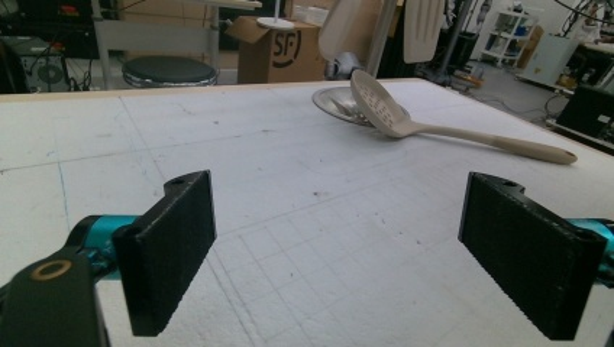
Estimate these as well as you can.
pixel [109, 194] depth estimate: 227 millimeters
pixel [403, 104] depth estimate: 543 millimeters
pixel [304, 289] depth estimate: 188 millimeters
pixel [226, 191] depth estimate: 253 millimeters
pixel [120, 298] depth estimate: 163 millimeters
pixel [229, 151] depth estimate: 308 millimeters
